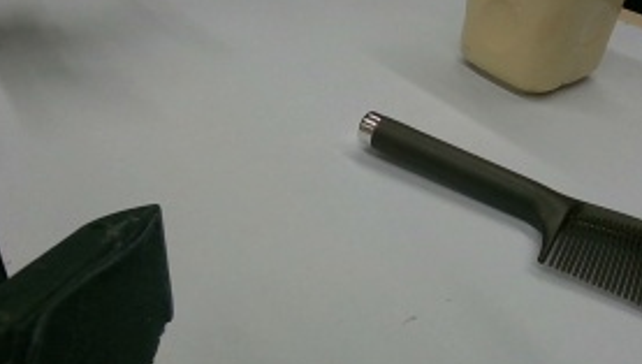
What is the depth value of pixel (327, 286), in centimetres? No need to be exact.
21 cm
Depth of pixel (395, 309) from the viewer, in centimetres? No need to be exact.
20 cm
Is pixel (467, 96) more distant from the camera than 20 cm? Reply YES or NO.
YES
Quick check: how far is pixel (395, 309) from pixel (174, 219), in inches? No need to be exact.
4 in
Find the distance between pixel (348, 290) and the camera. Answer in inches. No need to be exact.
8 in
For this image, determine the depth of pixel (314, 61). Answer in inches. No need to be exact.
15 in
